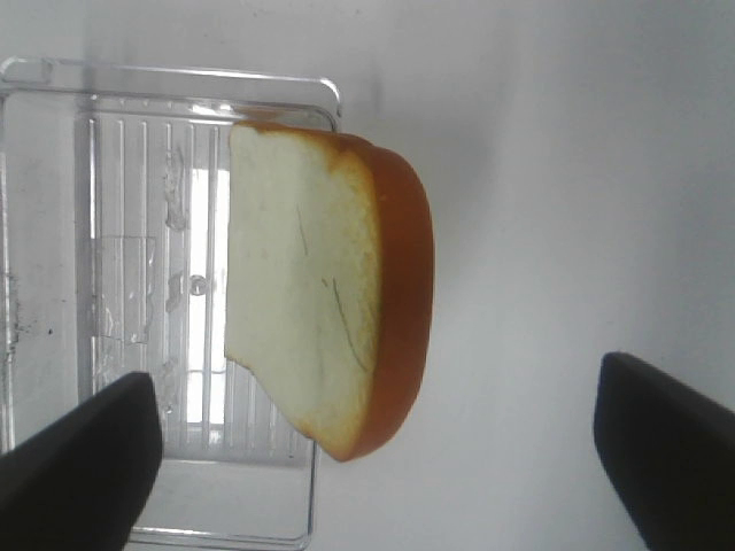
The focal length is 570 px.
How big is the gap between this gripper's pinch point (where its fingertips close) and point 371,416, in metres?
0.044

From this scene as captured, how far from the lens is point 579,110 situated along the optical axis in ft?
0.857

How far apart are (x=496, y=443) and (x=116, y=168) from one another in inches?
8.98

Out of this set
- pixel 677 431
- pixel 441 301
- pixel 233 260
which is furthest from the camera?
pixel 441 301

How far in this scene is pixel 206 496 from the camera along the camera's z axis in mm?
299

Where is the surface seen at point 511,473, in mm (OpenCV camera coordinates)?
(73, 111, 293)

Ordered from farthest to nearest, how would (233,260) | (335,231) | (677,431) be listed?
(233,260)
(335,231)
(677,431)

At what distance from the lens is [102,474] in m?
0.097

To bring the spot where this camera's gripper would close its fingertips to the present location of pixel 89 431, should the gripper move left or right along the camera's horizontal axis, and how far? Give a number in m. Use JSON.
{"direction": "left", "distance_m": 0.045}

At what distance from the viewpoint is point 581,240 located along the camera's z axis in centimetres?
27.1

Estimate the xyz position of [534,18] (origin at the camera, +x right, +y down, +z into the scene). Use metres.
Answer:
(0.074, -0.104, 0.255)

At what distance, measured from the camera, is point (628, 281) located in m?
0.274

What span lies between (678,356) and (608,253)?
0.205 feet

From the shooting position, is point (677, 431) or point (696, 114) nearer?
point (677, 431)

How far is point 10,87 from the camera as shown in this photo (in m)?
0.219

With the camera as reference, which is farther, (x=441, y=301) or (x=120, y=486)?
(x=441, y=301)

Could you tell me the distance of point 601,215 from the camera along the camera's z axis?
0.269m

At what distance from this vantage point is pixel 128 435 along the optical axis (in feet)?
0.347

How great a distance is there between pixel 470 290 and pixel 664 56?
13.5 cm

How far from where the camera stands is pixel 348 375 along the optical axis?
0.168m

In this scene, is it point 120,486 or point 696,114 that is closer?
point 120,486

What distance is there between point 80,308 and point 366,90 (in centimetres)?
17.2

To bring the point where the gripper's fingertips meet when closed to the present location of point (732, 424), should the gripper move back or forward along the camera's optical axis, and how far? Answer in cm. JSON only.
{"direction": "back", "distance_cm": 3.2}

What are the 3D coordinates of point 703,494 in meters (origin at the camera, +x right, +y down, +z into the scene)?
(0.050, 0.036, 0.087)

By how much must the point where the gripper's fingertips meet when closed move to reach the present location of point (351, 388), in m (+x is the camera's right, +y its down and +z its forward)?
(-0.005, 0.008, 0.047)

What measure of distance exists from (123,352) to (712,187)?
0.291 metres

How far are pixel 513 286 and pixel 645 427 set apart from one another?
0.578 ft
